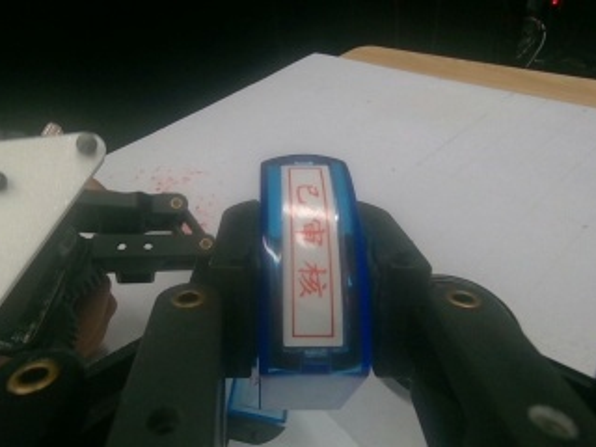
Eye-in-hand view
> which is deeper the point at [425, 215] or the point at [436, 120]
point at [436, 120]
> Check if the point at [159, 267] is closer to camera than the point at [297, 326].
No
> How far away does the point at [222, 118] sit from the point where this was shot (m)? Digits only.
0.454
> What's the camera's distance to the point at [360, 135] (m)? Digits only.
0.383
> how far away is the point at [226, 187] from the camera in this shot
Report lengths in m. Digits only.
0.348
